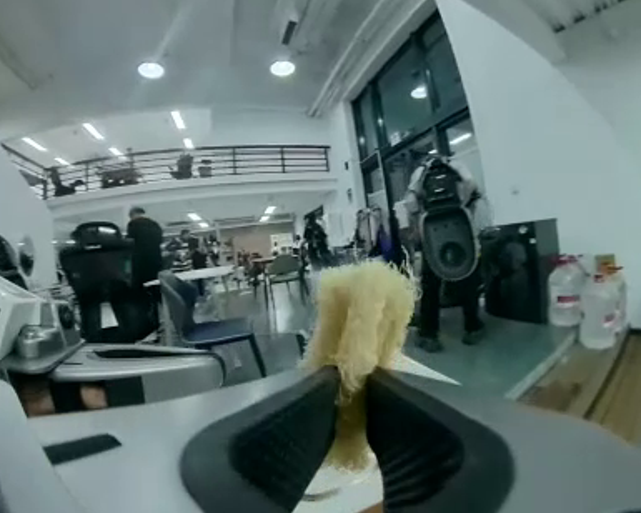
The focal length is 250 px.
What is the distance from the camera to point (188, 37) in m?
3.293

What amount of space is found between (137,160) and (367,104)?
5097mm

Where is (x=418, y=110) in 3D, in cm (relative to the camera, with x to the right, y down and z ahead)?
(152.6, -234.4, 346.9)

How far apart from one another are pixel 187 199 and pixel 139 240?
3.068 m

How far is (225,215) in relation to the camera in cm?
567.6

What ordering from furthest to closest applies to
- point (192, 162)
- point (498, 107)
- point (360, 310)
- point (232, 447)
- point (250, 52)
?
point (192, 162) > point (250, 52) > point (498, 107) > point (360, 310) > point (232, 447)

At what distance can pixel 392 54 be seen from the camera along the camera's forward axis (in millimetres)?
3606

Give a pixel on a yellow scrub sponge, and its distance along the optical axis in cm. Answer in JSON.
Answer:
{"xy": [360, 308], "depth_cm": 10.4}

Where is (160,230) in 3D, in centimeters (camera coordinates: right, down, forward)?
(-184.0, -28.4, 268.1)

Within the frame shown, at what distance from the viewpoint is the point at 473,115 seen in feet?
7.693

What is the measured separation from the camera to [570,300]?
50.07 inches

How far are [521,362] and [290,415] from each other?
1.727 metres

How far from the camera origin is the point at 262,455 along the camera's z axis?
0.063 meters

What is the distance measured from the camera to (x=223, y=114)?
5.235 metres

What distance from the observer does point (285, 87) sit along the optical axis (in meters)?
5.030

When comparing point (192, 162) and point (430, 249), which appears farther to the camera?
point (192, 162)

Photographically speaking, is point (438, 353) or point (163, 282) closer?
point (163, 282)

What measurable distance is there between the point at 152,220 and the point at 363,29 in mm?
4248
